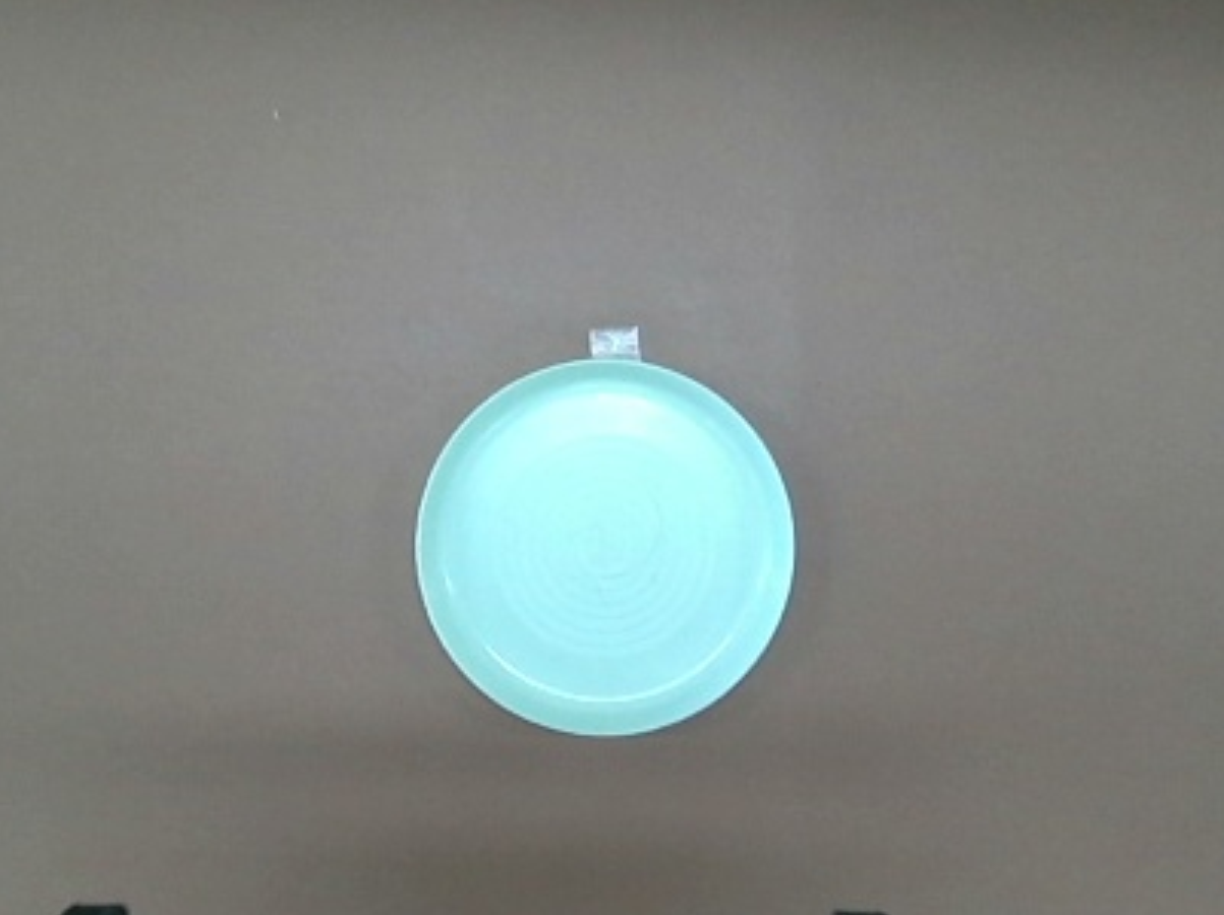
Would a 25 centimetres gap between the fingers be too small for the pale green plate at <605, 547>? no
Hey, in this wrist-cam shot, is the pale green plate at <605, 547> down or up from the small pale scrap? down
